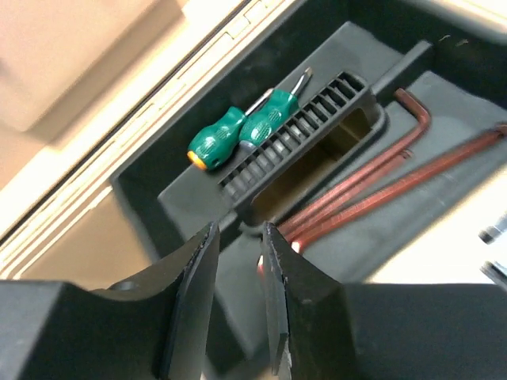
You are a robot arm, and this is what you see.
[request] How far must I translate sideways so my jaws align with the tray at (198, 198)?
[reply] Left: 46 mm.
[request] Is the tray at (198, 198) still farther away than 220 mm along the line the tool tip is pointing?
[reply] Nope.
